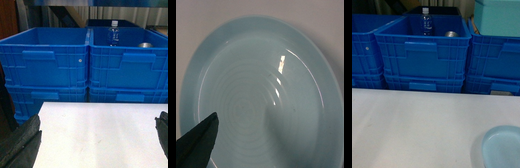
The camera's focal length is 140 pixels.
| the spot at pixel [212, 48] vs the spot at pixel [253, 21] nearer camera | The spot at pixel [253, 21]. |
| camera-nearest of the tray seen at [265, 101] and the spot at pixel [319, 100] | The spot at pixel [319, 100]. |
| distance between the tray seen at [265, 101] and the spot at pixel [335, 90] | 6 centimetres. |
